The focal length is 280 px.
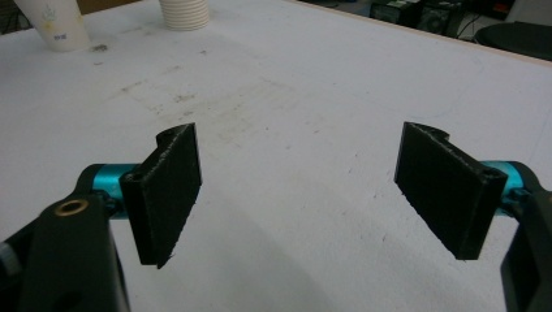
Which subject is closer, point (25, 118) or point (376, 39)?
point (25, 118)

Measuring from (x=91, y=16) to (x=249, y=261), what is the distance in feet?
1.868

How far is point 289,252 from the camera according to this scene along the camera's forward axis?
17.1 cm

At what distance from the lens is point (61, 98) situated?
1.011ft

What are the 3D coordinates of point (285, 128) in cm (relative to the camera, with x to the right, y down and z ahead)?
(0.9, -2.5, 25.8)

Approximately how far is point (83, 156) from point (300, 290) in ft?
0.681

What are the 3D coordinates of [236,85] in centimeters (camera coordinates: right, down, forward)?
(-4.4, -7.9, 31.7)

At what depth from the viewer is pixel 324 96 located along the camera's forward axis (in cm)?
29.4

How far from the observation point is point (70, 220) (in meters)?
0.062

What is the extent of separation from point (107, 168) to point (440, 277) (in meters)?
0.173

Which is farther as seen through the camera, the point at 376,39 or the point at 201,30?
the point at 201,30

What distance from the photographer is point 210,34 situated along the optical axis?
430mm

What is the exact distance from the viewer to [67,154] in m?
0.241

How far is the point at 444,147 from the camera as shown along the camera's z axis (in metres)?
0.086

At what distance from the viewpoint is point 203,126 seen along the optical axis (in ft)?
0.865

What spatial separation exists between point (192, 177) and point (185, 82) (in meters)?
0.247

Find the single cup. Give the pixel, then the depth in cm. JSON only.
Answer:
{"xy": [52, 25], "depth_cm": 37.8}

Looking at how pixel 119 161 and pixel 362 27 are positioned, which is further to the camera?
pixel 362 27
